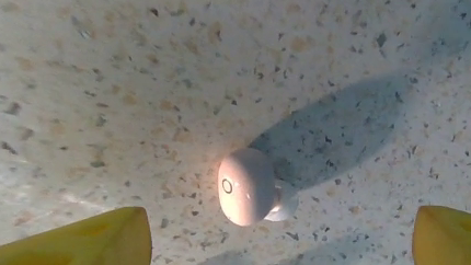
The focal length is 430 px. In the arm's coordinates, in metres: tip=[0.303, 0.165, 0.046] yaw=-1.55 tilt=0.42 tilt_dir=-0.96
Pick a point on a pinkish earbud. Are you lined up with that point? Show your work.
Pinkish earbud: at (249, 186)
Going straight down, the gripper lands at: (254, 186)
Error right in the picture ≈ -0.001 m
Error up in the picture ≈ 0.000 m
Picture right, in the arm's axes = (cos(yaw), sin(yaw)) = (cos(-1.55), sin(-1.55)) = (0.021, -1.000)
Picture up, in the arm's axes = (-sin(yaw), cos(yaw)) = (1.000, 0.021)
Move = error right × picture right + error up × picture up = -0.001 × (0.021, -1.000) + 0.000 × (1.000, 0.021) = (0.000, 0.001) m
Goal = tip + move = (0.303, 0.165) + (0.000, 0.001) = (0.303, 0.166) m
Length of the move = √(0.000² + 0.001²) = 0.001 m
Lined up (within 0.02 m)? 0.001 < 0.02, so yes
